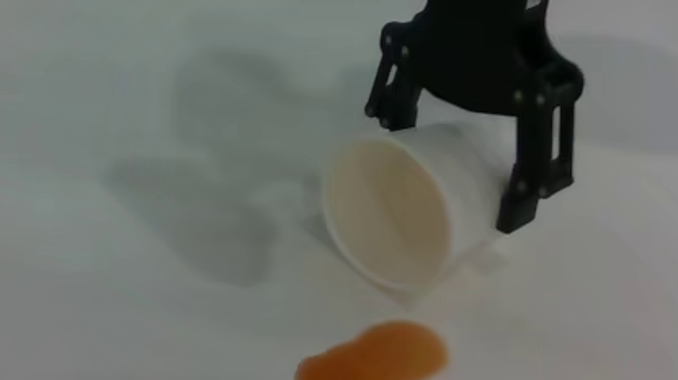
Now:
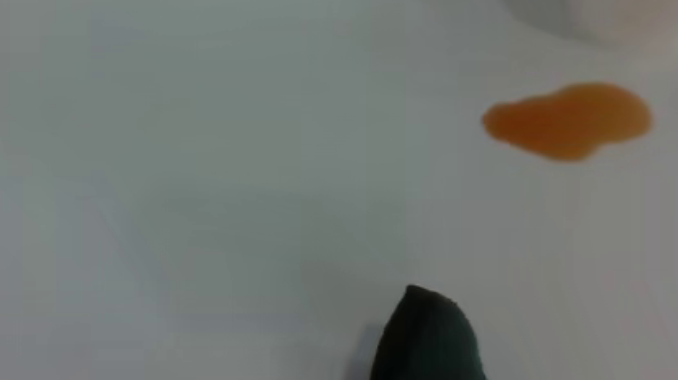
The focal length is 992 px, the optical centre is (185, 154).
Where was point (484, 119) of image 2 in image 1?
[295, 378]
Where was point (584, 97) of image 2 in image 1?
[382, 339]
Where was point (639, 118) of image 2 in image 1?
[436, 353]
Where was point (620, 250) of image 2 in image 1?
out of view
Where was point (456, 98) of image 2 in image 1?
[266, 358]
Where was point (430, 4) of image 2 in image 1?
[232, 261]
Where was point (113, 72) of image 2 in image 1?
out of view
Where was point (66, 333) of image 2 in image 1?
out of view
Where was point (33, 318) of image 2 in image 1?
out of view
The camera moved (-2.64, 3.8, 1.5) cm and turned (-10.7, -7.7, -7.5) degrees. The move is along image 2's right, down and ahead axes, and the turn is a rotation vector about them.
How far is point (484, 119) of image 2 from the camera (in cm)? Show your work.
Match in image 1: (295, 378)
Lens distortion: small
Corrected for the turn = (295, 378) rotated by (10.7, 7.7, 7.5) degrees = (410, 213)
Shift in y = 213 - 119 = 94 px
Pixels from centre = 213 - 154 = 59 px
Depth = (focal length × move down - pixels from centre × move ahead) / shift = (992 × 3.8 - 59 × 1.5) / 94 = (3769.6 - 88.5) / 94 = 3681.1 / 94 = 39.2 cm
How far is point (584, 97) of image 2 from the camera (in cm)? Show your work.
Match in image 1: (382, 339)
Lens distortion: small
Corrected for the turn = (382, 339) rotated by (10.7, 7.7, 7.5) degrees = (505, 188)
Shift in y = 188 - 97 = 91 px
Pixels from centre = 188 - 154 = 34 px
Depth = (focal length × move down - pixels from centre × move ahead) / shift = (992 × 3.8 - 34 × 1.5) / 91 = (3769.6 - 51) / 91 = 3718.6 / 91 = 40.9 cm
